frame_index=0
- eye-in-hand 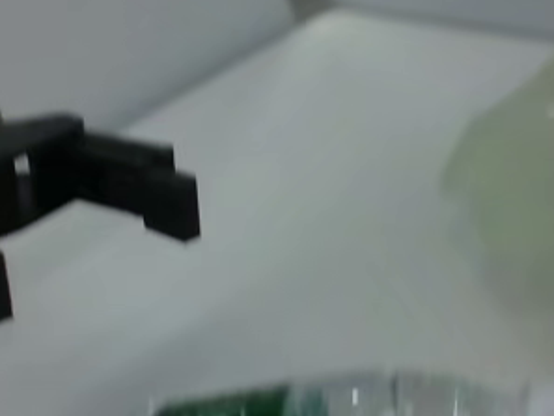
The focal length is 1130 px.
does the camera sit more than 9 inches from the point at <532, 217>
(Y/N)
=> Y
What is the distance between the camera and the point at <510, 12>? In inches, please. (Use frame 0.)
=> 29.6 inches
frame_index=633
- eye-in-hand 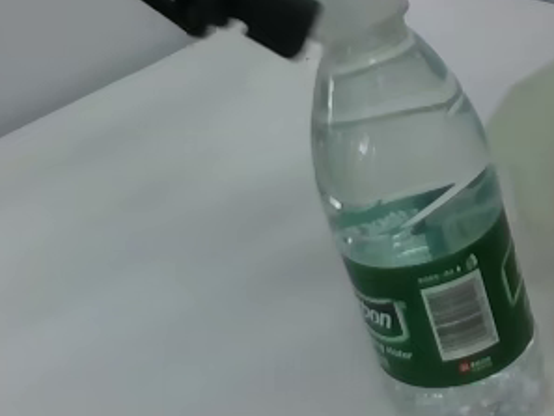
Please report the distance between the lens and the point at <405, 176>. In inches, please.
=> 14.6 inches
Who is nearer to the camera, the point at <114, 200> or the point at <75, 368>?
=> the point at <75, 368>
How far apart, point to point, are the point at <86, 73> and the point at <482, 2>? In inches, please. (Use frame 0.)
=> 12.3 inches
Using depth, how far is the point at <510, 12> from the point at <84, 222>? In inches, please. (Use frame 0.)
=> 12.4 inches
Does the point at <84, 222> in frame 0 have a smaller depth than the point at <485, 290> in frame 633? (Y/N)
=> N
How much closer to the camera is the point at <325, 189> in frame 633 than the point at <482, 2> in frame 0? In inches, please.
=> 15.2 inches
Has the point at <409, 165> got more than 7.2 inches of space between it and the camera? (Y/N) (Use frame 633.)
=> Y
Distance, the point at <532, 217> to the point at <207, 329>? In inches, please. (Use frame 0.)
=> 7.1 inches
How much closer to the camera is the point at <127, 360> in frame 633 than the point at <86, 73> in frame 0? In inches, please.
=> 13.6 inches
